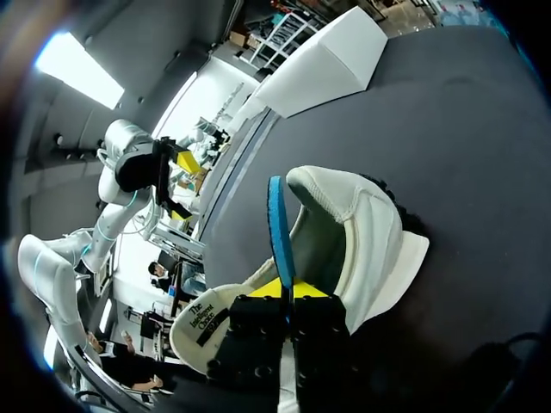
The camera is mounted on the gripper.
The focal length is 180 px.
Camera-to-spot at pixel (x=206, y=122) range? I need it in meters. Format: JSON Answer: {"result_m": 1.225}
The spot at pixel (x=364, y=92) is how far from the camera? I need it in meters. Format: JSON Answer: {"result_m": 0.286}
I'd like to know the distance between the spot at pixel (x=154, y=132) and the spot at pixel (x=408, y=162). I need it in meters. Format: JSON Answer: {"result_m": 4.927}
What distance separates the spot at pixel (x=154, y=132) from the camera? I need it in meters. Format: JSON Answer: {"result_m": 3.193}
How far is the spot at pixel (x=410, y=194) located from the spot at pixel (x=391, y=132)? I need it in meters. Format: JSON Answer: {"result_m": 0.104}
